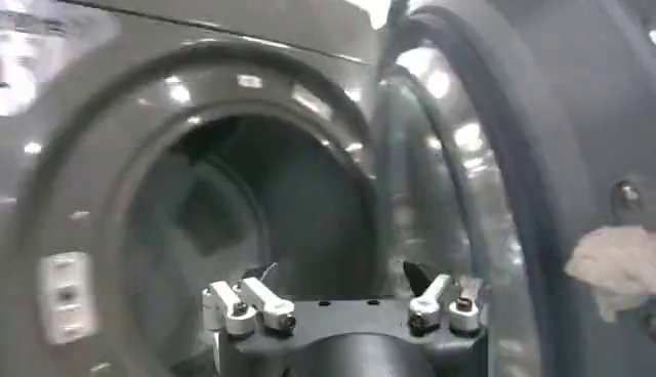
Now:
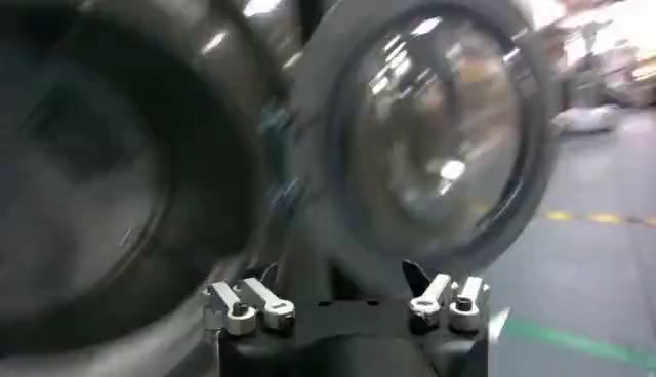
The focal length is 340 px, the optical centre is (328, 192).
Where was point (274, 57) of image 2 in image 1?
[372, 147]
